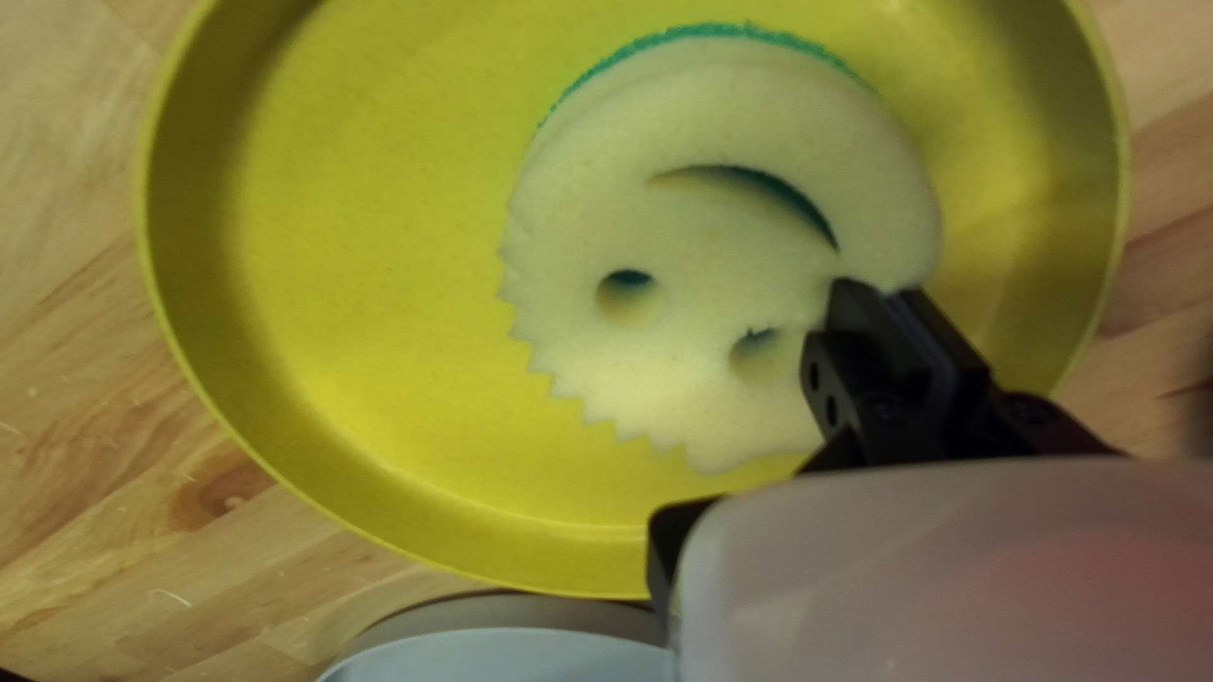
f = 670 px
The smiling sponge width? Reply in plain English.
Just about 7.6 cm.
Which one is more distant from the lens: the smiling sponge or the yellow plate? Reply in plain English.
It would be the yellow plate.
